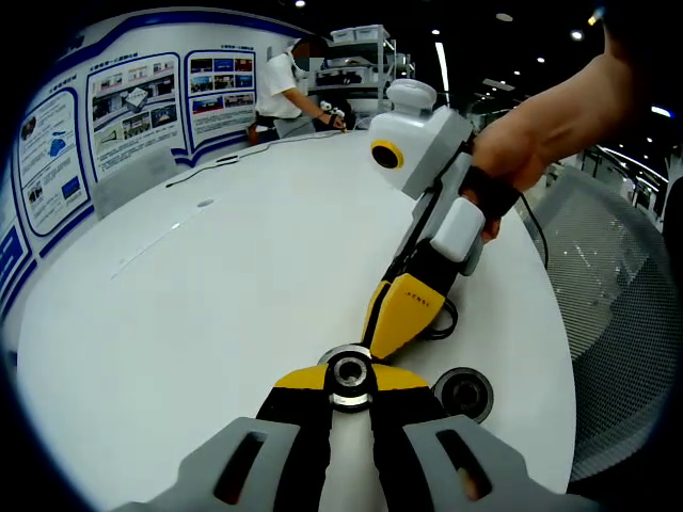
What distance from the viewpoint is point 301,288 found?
0.204 m

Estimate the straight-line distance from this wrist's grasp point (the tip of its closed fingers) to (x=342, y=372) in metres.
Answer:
0.011

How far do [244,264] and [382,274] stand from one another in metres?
0.149

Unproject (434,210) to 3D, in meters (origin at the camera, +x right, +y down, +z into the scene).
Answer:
(0.053, -0.030, 0.126)

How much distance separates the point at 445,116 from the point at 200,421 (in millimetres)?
262

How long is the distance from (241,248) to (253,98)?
268.5 cm

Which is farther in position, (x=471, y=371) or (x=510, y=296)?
(x=510, y=296)

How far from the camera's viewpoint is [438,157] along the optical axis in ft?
0.429

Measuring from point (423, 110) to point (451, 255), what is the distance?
0.352ft

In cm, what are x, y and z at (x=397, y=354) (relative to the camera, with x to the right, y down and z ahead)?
(3.7, 6.7, 14.9)

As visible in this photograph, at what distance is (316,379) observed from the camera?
89mm

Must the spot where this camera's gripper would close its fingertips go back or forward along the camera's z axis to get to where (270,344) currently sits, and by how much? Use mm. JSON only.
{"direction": "forward", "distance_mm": 40}

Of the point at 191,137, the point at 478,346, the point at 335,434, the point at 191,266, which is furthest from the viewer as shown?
the point at 191,137

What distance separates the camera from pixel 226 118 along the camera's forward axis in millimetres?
1794

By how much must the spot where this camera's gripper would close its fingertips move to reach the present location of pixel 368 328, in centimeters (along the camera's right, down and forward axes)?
(1.1, -1.5, 2.7)

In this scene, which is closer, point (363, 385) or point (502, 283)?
point (363, 385)

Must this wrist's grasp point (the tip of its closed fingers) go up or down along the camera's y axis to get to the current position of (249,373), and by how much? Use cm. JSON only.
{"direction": "down", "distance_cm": 2.0}

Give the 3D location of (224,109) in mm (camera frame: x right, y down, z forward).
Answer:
(-1260, -1583, 1708)

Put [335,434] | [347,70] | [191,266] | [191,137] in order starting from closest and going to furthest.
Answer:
[335,434] < [191,266] < [191,137] < [347,70]

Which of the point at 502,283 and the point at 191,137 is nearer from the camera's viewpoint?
the point at 502,283

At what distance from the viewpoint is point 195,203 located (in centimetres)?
40.2

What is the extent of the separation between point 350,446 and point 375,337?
2.72 inches

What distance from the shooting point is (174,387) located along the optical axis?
4.47 inches

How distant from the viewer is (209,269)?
0.739ft

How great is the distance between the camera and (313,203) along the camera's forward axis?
1.176ft

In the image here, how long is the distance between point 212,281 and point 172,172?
3.055ft

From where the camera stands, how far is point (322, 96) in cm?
210.8
